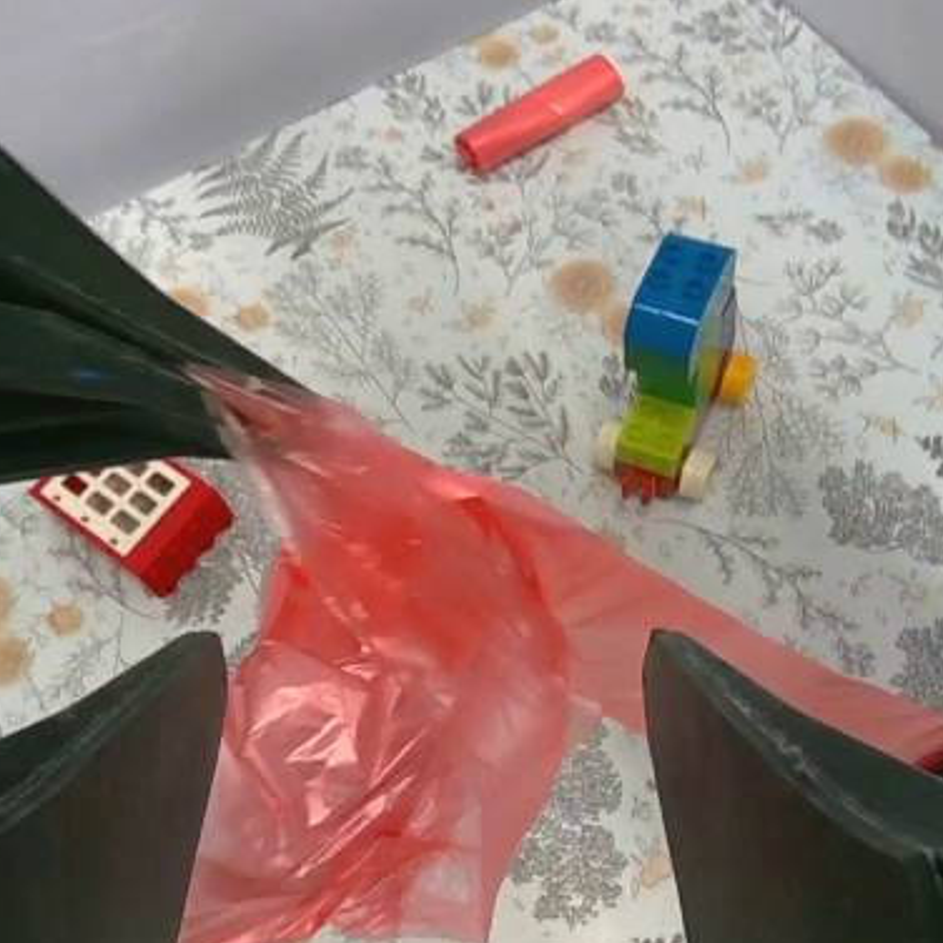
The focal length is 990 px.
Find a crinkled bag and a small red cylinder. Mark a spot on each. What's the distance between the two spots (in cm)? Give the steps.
Crinkled bag: at (450, 635), depth: about 20.0 cm
Small red cylinder: at (573, 96), depth: about 65.2 cm
Gap across the image: about 32.0 cm
Depth gap = 65.2 - 20.0 = 45.2 cm
Straight-line distance = sqrt(gap across the image^2 + depth gap^2) = sqrt(32.0^2 + 45.2^2) = 55.4 cm
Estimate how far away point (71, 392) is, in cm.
16.9
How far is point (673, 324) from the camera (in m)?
0.434
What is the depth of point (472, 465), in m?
0.559
